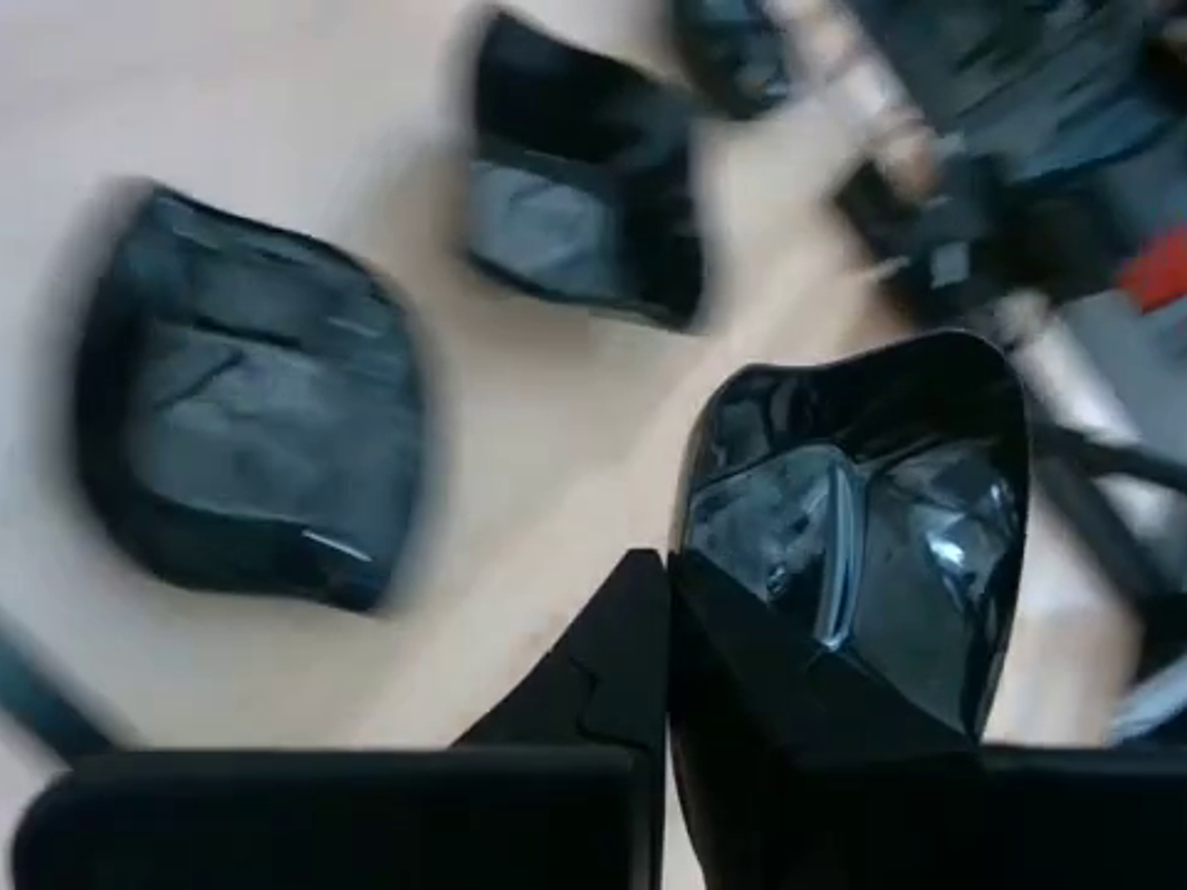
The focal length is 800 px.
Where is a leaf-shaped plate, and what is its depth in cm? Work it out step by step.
Pixel: (246, 463)
Opposite edges: (191, 587), (313, 237)
Size in pixels = √((313 - 191)² + (587 - 237)²) = 371 px
True size ≈ 8.7 cm
Distance from the camera = focal length × true size / size in pixels = 800 × 8.7 / 371 = 18.8 cm
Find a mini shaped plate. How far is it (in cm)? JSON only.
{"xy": [859, 567], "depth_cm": 12.2}
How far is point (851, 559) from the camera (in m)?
0.122
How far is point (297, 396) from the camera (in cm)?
18.9
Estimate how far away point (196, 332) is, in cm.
18.0
